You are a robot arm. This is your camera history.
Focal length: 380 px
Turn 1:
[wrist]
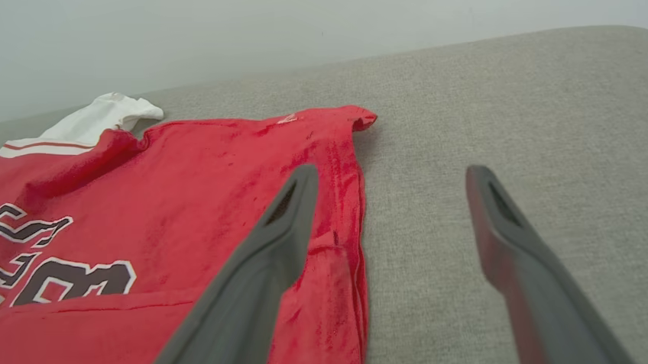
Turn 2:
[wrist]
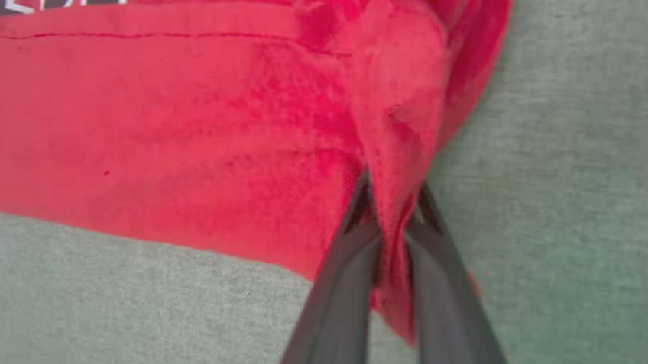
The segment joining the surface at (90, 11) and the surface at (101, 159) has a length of 0.05m.
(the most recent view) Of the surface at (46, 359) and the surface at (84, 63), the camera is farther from the surface at (46, 359).
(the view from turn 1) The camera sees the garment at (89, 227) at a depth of 0.30m.
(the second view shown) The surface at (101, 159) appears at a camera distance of 0.14m.
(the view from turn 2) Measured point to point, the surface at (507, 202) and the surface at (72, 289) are 0.17m apart.
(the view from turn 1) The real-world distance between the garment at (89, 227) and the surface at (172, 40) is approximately 0.42m.
